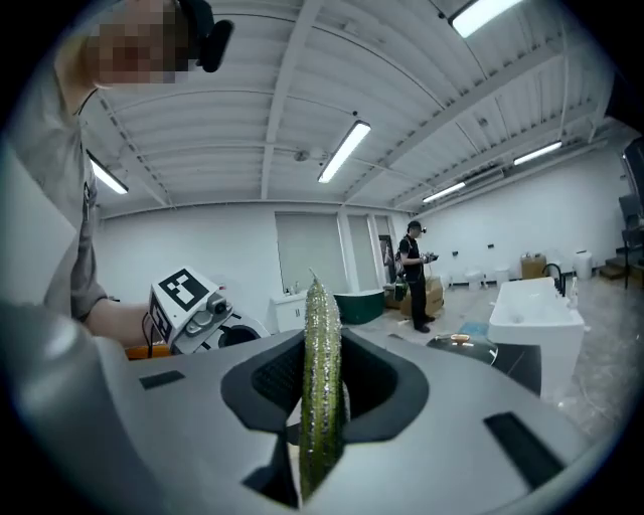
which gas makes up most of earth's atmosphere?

Nitrogen

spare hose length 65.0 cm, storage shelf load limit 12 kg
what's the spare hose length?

65.0 cm

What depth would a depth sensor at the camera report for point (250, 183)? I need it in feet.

8.3

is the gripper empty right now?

No, it's holding a long, bumpy green vegetable.

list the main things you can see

Cucumber, gripper jaws, two people, white tub, cardboard boxes, ceiling lights

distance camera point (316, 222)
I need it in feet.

11.8

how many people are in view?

Two

